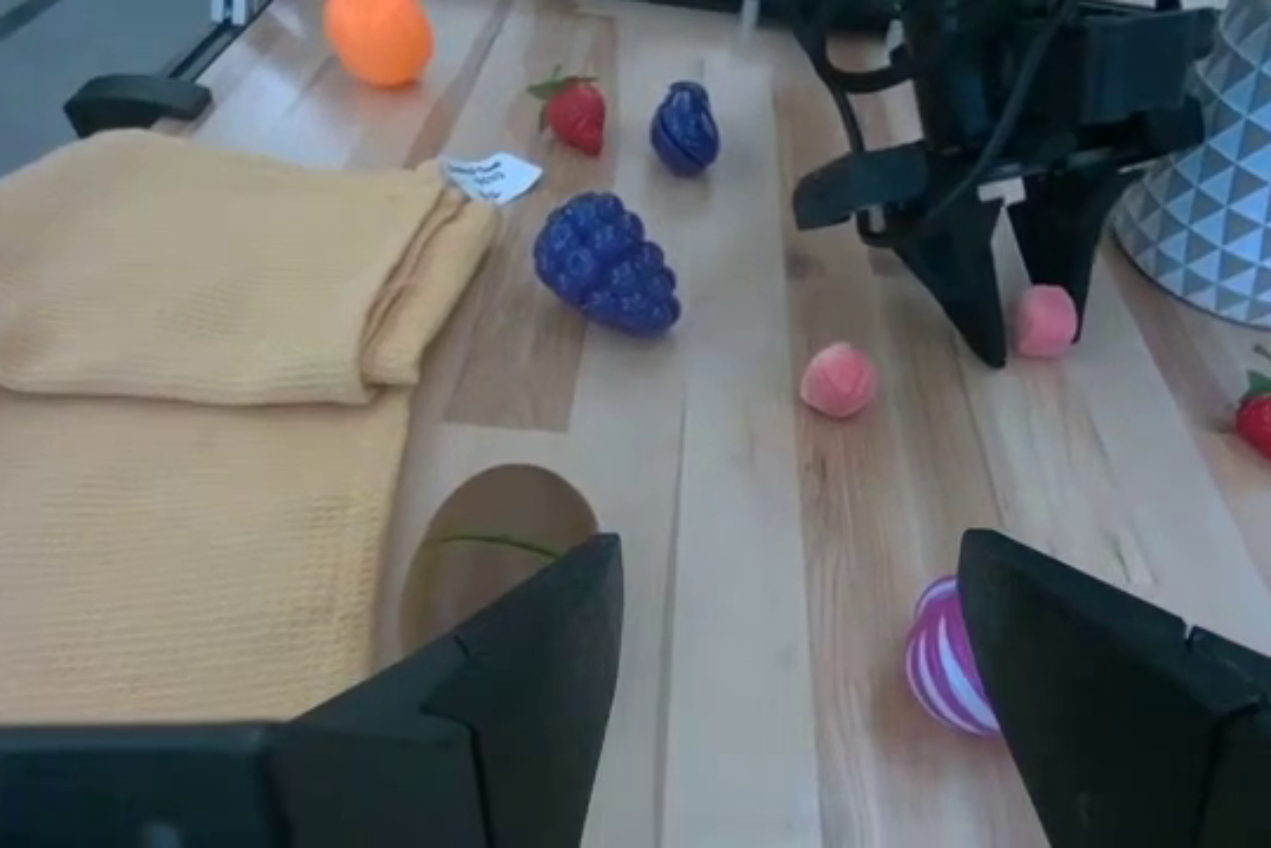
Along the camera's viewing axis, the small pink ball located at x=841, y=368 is 12 inches out.
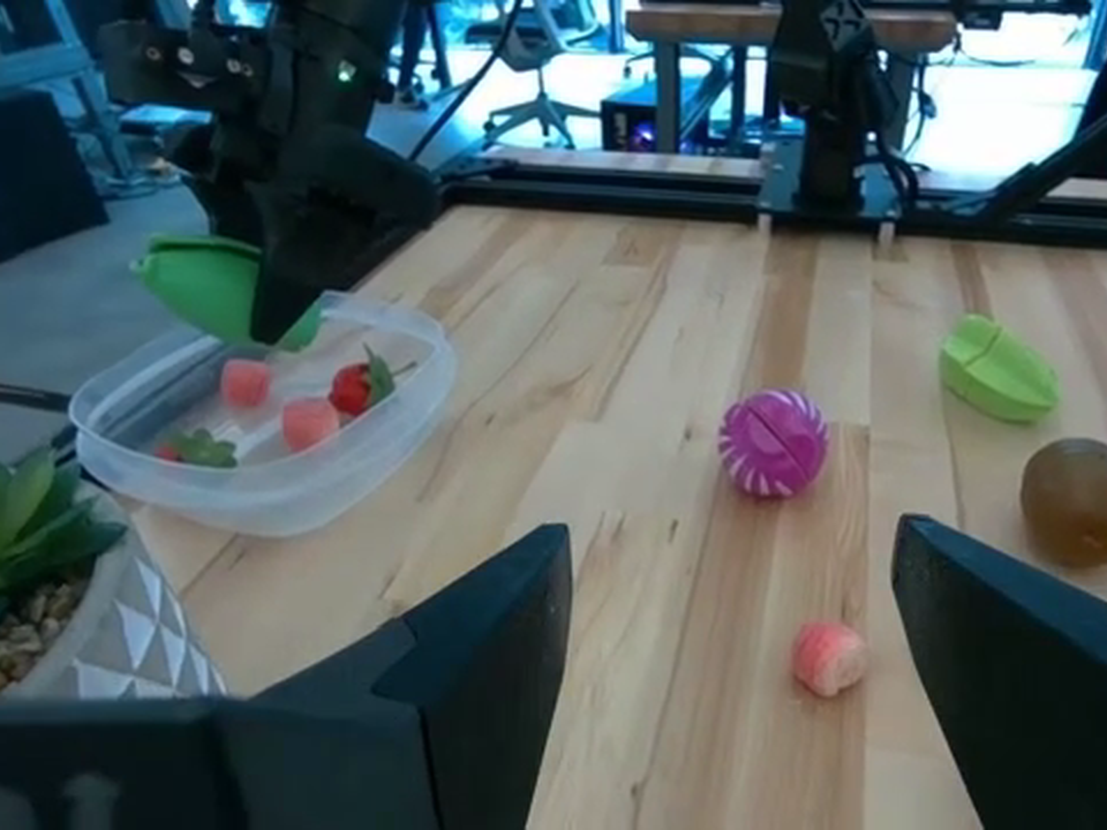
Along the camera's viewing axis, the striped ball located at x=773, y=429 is 14 inches out.
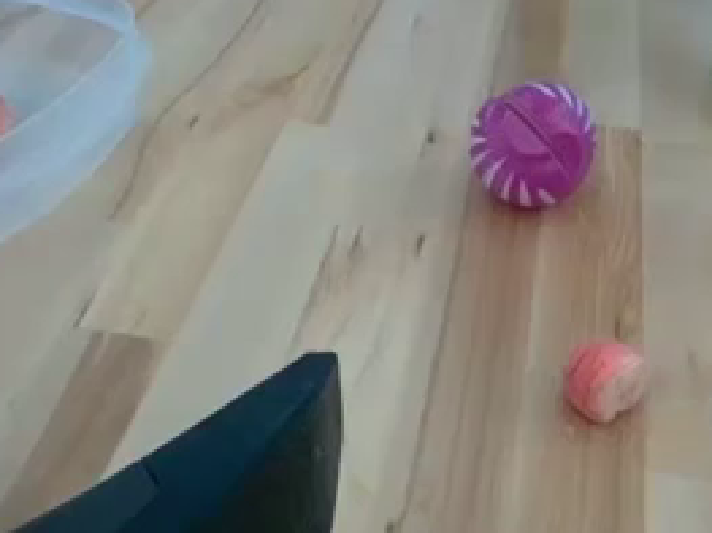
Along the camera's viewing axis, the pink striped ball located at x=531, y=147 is 15 inches out.
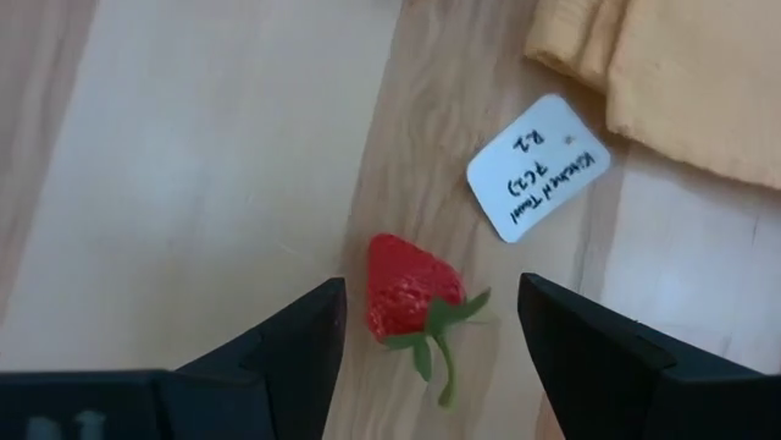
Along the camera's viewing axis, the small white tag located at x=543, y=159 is 6 inches out.
